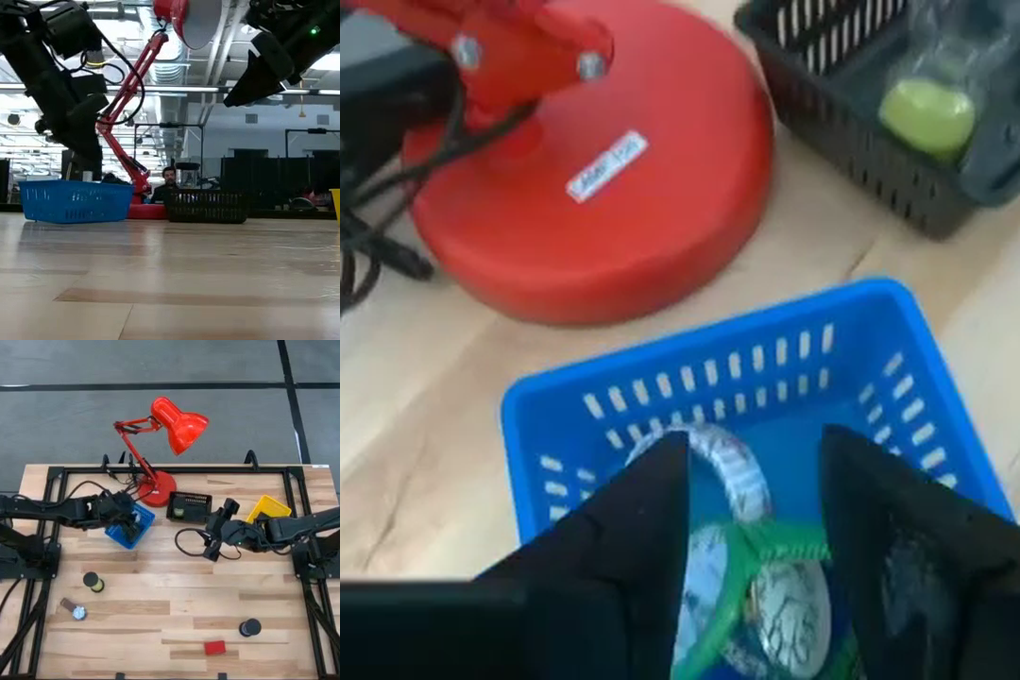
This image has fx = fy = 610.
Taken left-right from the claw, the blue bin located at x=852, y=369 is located 3.6 cm to the right.
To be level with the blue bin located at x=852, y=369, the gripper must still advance 8.3 cm.
